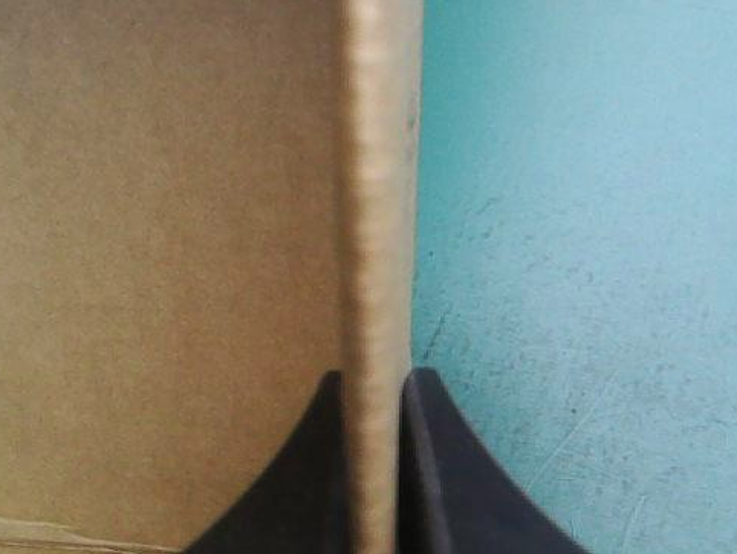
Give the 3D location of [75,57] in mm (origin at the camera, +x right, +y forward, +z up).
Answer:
(-61, 156, 46)

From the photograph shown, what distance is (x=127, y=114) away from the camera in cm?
15.9

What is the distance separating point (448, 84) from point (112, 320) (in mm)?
334

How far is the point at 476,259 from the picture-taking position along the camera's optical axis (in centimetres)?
42.1

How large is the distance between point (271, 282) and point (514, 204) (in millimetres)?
283

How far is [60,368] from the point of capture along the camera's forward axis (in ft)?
0.592

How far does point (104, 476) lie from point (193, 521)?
24 mm

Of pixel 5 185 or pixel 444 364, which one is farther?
pixel 444 364

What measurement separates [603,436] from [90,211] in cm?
29.0

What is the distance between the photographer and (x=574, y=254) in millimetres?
412

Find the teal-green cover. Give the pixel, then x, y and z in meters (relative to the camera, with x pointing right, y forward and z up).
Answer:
(618, 279), at (0.133, 0.403, -0.001)

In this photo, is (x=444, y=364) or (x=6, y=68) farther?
(x=444, y=364)

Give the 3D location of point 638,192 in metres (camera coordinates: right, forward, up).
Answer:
(0.150, 0.418, 0.047)

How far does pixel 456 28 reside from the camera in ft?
1.566

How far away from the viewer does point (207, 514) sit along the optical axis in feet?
0.628

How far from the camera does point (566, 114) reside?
44.2 centimetres

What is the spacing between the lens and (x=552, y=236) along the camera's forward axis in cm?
41.8

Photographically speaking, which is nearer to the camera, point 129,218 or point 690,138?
point 129,218
